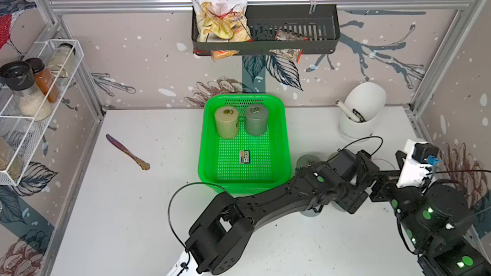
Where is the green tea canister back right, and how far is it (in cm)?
(255, 114), 108.6 cm
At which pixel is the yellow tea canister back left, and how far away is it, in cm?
(227, 116), 108.5 cm
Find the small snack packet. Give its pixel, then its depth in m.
(284, 35), 0.925 m
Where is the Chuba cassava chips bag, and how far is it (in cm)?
(218, 1), 85.1 cm
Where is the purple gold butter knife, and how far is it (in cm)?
(144, 165), 106.6 cm
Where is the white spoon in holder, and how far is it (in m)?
(353, 116), 1.064 m
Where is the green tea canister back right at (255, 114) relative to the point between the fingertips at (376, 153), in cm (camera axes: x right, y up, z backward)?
-24.2, 10.8, -37.9
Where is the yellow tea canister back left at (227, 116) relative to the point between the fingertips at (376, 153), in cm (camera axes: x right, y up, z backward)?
-33.4, 9.9, -37.8
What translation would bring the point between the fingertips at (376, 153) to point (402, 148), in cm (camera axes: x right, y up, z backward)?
0.7, 1.5, 9.9
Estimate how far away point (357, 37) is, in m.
1.09
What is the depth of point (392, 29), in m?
1.06
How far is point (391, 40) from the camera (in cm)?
110.5
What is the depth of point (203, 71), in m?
1.17
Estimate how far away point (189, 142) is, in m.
1.15
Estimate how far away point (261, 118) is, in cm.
109.8
